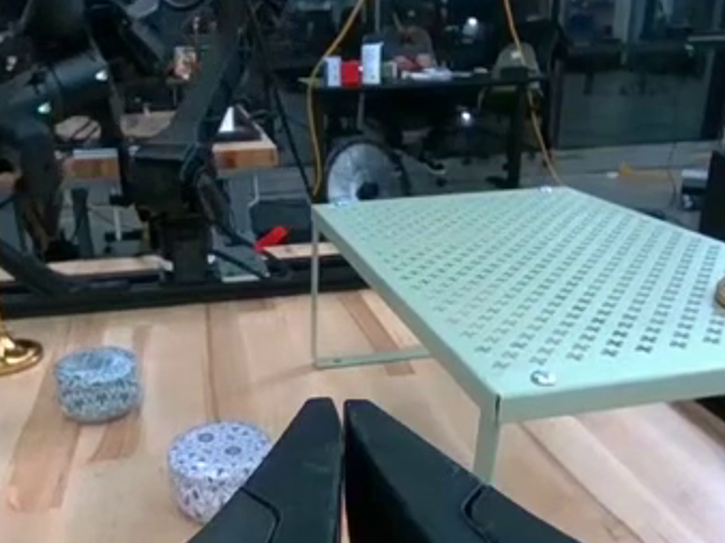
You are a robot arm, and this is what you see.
Hit the slender gold candlestick at column 11, row 355 from its left side, as seen in the image: would it move toward the picture's middle? Yes
A puck slides from the blue patterned holder at column 97, row 372 horizontally toward the right border of the image. Will it go over the image's central vertical line? Yes
